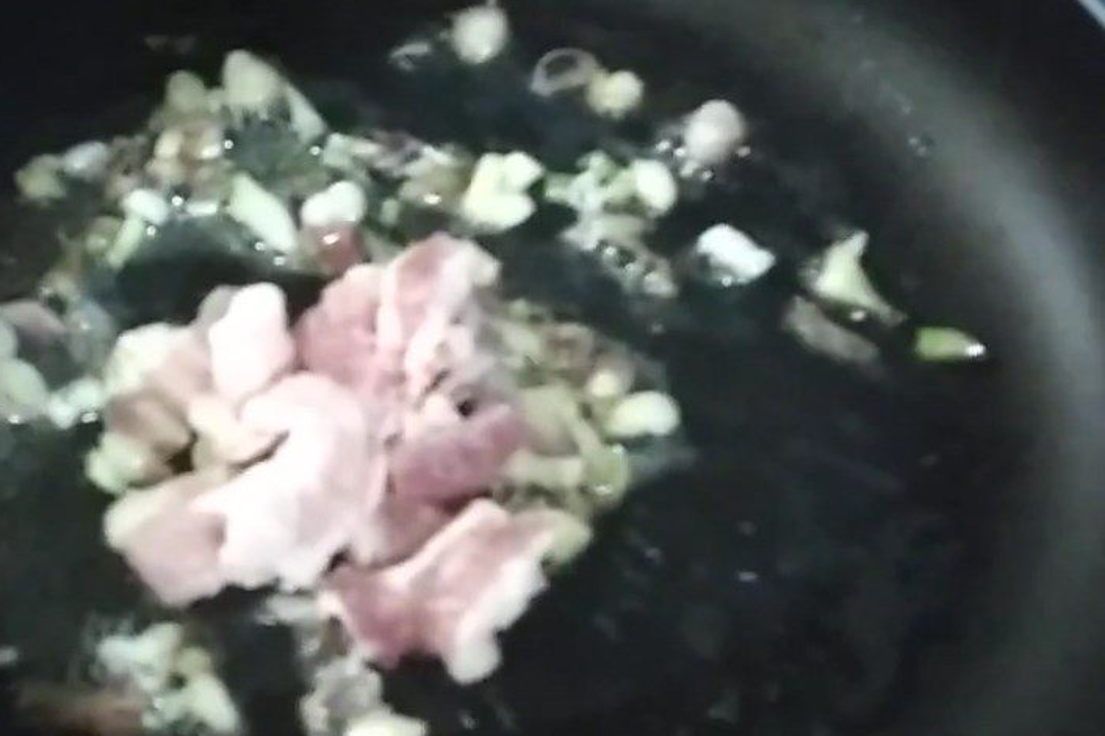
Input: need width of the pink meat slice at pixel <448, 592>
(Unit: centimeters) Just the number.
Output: 2.7
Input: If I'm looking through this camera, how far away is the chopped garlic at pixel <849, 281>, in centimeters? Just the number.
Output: 58.4
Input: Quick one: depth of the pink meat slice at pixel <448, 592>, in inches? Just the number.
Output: 20.3
